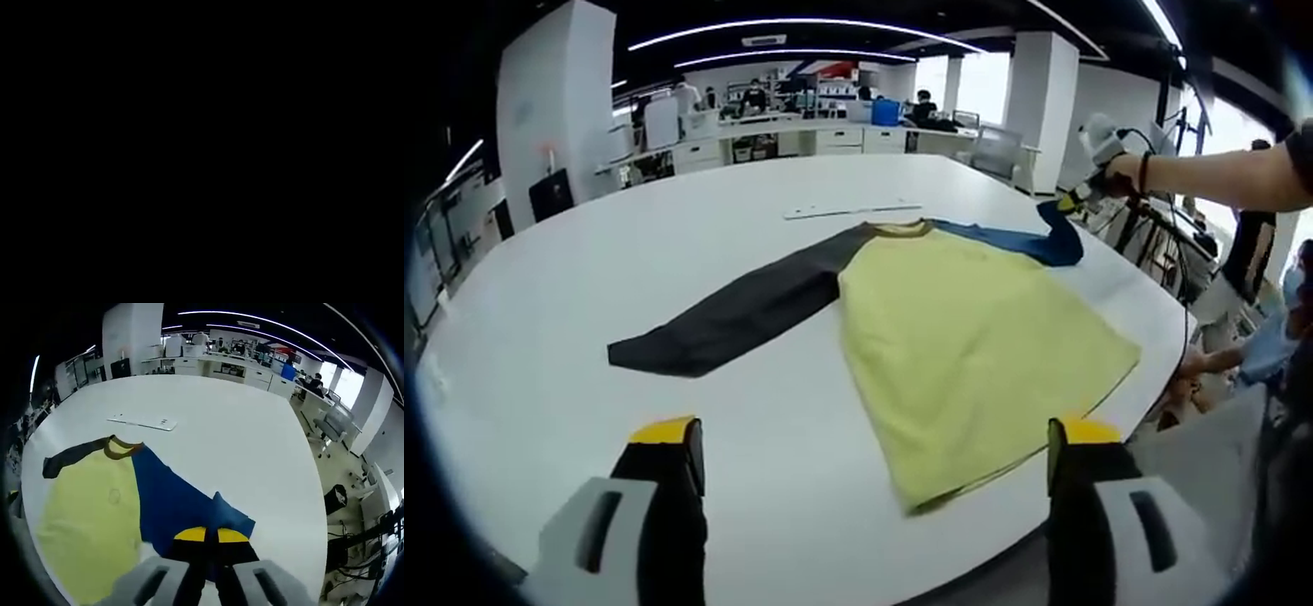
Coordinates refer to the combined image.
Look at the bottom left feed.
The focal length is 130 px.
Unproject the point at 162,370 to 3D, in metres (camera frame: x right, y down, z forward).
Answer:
(-0.942, -1.951, 2.137)

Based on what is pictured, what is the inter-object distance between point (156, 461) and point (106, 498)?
12.9 cm

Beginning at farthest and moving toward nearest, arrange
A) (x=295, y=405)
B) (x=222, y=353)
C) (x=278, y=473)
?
(x=222, y=353)
(x=295, y=405)
(x=278, y=473)

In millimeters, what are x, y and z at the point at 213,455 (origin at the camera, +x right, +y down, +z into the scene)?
(12, -19, 296)

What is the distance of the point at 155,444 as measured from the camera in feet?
1.00

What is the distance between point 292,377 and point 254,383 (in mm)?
673

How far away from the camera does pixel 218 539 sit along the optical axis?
8.9 cm

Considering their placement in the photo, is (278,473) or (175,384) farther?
(175,384)

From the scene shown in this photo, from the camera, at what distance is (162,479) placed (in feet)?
0.78

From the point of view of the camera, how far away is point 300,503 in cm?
23.2

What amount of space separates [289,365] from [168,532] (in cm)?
241.9

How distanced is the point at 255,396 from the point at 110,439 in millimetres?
627

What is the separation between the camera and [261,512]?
0.22 m

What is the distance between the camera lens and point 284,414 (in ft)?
1.56

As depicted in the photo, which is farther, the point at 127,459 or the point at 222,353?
the point at 222,353

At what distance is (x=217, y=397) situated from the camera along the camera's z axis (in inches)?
19.45

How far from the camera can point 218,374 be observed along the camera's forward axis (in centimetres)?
362.7
